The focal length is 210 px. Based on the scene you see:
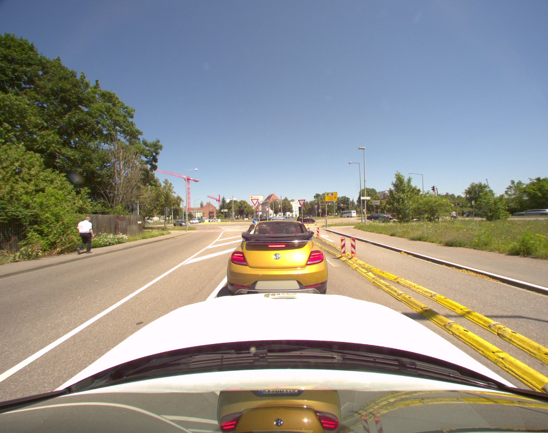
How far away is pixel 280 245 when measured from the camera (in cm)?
358

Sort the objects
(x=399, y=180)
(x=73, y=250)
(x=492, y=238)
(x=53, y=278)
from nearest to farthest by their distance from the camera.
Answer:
(x=53, y=278) → (x=492, y=238) → (x=73, y=250) → (x=399, y=180)

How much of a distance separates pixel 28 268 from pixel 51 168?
1172 centimetres

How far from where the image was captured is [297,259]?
3.37 metres

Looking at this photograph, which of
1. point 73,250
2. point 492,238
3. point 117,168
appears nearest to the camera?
point 492,238

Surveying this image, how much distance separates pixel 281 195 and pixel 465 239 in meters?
68.9

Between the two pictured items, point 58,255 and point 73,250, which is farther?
point 73,250

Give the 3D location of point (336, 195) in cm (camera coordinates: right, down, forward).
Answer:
(726, -238, 2563)

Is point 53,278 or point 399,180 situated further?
point 399,180

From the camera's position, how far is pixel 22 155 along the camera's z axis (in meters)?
10.9

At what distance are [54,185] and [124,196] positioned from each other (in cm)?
473

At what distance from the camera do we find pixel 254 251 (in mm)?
3506

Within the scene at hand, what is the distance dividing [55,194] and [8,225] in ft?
7.83

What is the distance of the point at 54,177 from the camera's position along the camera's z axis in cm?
1226

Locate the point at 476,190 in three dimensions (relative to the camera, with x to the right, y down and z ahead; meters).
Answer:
(70.46, -8.62, 72.92)

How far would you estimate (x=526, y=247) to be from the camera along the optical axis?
629 centimetres

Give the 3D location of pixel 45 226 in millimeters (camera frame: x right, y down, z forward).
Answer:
(-11214, 555, 9897)

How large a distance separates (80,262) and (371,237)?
47.4 ft

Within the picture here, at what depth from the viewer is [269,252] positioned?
3456 millimetres

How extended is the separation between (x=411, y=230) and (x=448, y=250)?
16.6 feet

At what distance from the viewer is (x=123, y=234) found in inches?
627

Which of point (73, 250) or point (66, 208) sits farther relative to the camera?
point (66, 208)

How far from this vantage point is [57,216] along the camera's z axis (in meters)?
10.5
